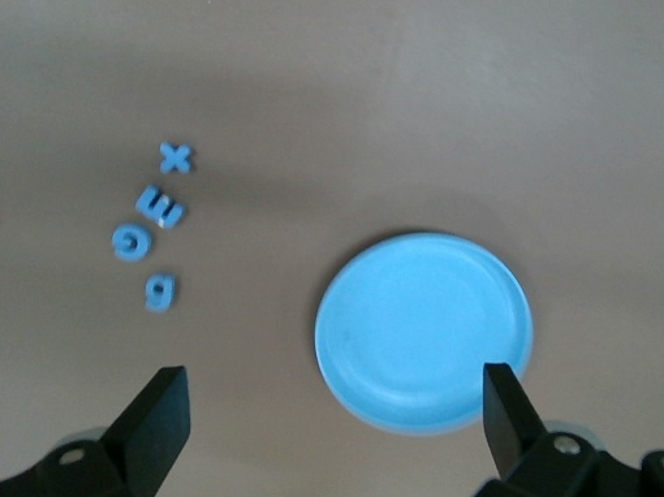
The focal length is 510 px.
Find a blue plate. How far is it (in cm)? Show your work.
Position in the image: (425, 308)
Endpoints: (345, 406), (496, 259)
Apparent size = sqrt((496 - 345)^2 + (406 - 259)^2) = 211 px
Physical size ≈ 19.9 cm
Distance = focal length * physical size / apparent size = 510 * 19.9 / 211 = 48.1 cm
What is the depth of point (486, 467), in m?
0.522
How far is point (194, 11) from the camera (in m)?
0.412
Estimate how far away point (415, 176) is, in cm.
45.0
